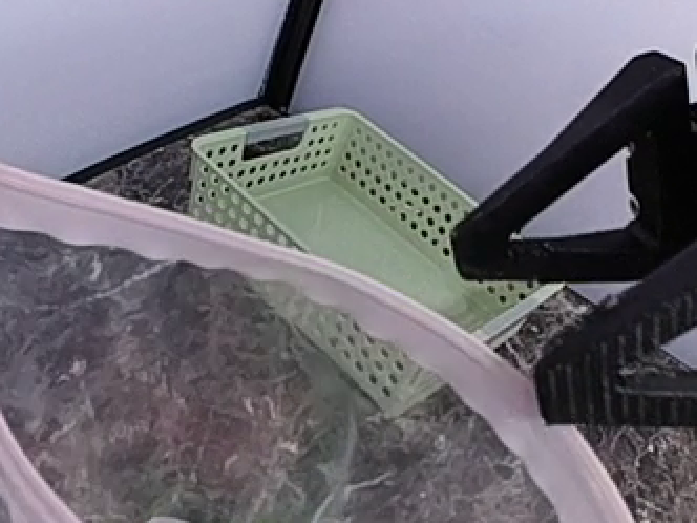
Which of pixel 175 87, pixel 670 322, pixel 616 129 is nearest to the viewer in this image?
pixel 670 322

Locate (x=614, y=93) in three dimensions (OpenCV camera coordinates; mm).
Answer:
(69, -45, 176)

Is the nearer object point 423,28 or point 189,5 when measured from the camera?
point 189,5

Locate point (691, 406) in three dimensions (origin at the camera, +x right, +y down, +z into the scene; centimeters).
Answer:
(6.9, 2.9, 13.2)

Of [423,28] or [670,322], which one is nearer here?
[670,322]

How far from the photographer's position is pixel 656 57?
0.579 feet

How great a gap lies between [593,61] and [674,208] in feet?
1.958

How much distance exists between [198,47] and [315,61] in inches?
7.77

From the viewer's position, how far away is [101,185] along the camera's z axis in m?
0.657

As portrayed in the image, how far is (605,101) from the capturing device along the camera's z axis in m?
0.176

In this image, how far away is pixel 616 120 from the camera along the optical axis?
0.171 metres

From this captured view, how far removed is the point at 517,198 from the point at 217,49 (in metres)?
0.683

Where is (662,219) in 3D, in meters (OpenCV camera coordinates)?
(0.086, -0.013, 0.186)

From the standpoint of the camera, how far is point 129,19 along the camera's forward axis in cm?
63.7

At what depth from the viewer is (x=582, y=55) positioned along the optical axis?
72.5 centimetres

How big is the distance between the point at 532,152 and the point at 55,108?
1.679 ft

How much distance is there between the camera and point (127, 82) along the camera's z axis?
2.248 ft

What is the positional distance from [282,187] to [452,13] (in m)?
0.283

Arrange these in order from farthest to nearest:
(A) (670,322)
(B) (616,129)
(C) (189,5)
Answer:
(C) (189,5) → (B) (616,129) → (A) (670,322)

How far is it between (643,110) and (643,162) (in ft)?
0.057

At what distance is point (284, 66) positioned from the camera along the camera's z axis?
35.56 inches

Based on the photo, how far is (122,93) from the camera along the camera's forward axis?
69.0cm
